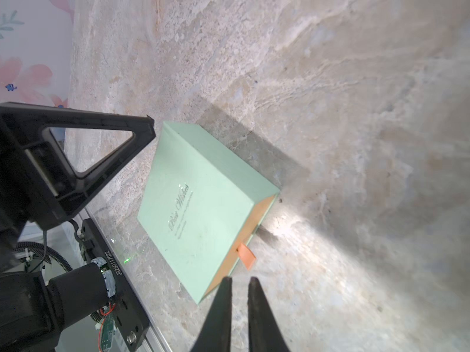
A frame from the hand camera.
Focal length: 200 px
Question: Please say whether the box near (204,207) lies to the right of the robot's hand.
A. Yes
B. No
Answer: B. No

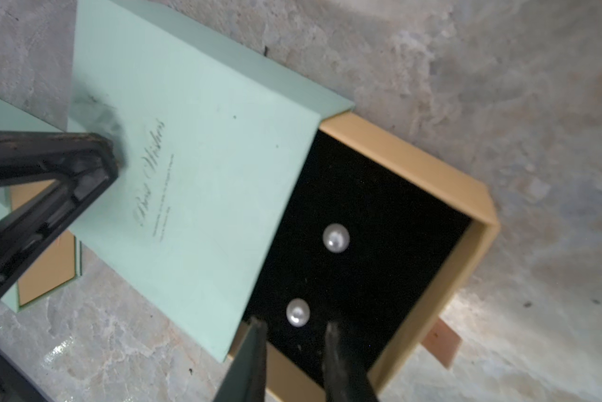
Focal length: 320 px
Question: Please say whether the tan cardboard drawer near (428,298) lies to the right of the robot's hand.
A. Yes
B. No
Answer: A. Yes

